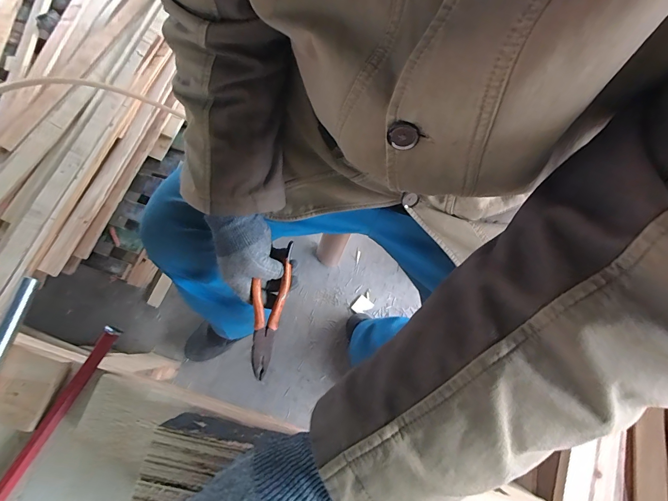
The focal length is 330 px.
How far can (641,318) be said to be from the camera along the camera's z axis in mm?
151

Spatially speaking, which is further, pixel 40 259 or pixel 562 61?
pixel 40 259

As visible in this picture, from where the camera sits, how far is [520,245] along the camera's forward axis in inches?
7.88

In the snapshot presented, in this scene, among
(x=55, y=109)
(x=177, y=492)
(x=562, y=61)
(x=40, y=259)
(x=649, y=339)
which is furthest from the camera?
(x=55, y=109)

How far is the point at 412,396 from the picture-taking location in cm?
19.2

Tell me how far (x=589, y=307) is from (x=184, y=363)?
0.946m

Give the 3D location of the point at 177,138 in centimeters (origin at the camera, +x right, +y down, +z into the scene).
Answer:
(-43.1, -30.8, 91.6)

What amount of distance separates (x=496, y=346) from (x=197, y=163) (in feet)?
1.169

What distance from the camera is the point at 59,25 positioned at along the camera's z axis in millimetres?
974

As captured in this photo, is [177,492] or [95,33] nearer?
[177,492]

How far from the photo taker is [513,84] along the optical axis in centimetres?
14.8

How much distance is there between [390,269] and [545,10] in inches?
33.76

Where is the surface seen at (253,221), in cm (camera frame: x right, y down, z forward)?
(-10.4, -3.8, 43.4)

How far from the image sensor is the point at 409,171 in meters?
0.238

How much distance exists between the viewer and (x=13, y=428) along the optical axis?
30.7 centimetres

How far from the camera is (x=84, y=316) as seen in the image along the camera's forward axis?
2.995 feet

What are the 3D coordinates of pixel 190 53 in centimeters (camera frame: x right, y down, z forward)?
(-14.5, -20.0, 33.8)

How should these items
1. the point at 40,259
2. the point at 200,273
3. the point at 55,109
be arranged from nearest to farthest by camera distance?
the point at 200,273 → the point at 40,259 → the point at 55,109

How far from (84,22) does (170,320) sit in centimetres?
90.3

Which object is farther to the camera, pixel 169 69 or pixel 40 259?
pixel 169 69

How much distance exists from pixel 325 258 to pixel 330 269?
0.046 meters

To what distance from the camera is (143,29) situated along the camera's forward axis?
92.1 cm

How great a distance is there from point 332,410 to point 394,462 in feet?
0.164
